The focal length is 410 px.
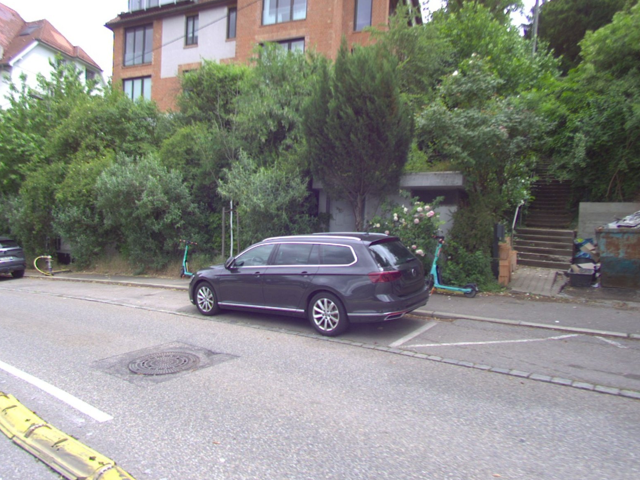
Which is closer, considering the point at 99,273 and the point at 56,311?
the point at 56,311

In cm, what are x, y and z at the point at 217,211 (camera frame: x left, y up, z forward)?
(354, 97, 1394)

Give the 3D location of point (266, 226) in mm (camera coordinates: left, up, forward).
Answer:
(1402, 337, 10552)

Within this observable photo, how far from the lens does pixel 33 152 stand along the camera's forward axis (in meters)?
16.7

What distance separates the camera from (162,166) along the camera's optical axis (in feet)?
47.1

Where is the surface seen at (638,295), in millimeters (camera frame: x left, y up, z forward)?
(-6413, -1086, 8906)

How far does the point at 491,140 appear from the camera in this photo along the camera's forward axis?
8.39 metres

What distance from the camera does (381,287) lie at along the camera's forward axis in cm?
575

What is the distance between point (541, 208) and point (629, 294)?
7995mm

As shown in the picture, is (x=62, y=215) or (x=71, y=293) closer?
(x=71, y=293)

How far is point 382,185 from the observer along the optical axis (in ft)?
31.0

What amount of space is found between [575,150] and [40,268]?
2147cm

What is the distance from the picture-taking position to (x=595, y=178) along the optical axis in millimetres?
13817

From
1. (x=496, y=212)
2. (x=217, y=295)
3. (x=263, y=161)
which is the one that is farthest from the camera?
(x=263, y=161)

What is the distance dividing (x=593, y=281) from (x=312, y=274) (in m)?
7.61

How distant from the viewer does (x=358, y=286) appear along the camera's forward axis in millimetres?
5812

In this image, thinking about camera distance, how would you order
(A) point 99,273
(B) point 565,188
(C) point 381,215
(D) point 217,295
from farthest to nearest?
(B) point 565,188, (A) point 99,273, (C) point 381,215, (D) point 217,295

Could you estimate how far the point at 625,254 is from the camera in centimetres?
866

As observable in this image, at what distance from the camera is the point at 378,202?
11.0 metres

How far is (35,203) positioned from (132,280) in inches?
357

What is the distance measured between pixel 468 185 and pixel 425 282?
3.66m

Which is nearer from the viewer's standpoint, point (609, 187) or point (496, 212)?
point (496, 212)

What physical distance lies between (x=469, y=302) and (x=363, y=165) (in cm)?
379
